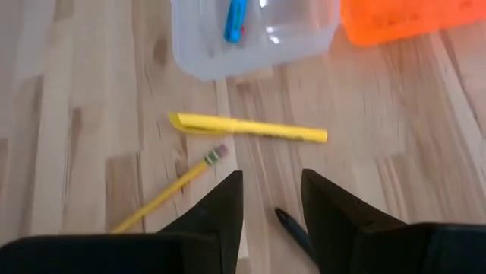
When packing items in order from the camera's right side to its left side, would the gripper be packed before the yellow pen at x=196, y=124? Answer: Yes
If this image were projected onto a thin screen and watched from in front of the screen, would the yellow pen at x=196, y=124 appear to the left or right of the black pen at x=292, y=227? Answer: Left
